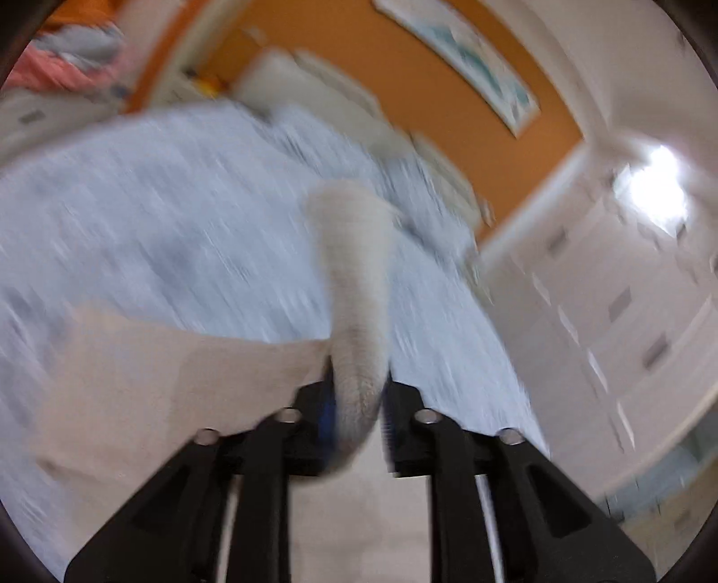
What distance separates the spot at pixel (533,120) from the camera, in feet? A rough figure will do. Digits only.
5

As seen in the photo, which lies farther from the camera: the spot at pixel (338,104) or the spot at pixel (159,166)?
spot at pixel (338,104)

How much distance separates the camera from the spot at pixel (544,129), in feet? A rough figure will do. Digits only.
5

